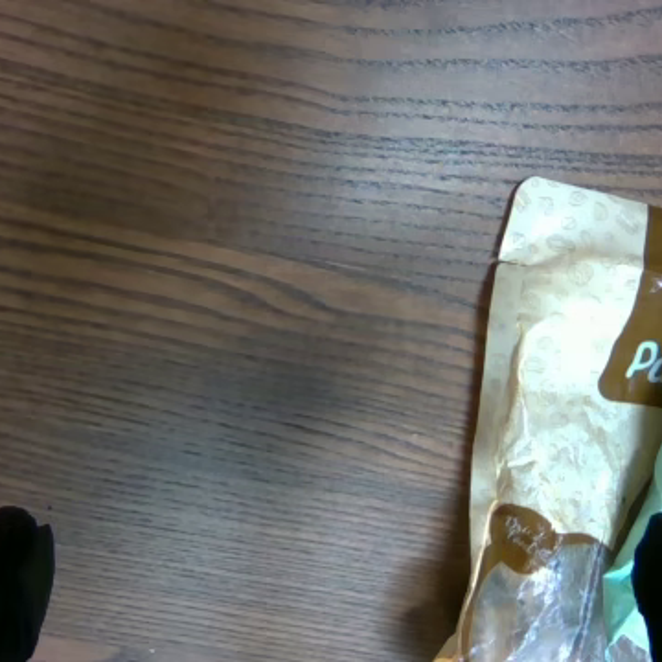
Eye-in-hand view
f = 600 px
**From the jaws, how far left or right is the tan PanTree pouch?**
right 9.0 cm

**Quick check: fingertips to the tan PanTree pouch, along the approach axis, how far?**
roughly 10.8 cm

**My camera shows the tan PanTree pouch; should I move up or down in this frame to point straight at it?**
up

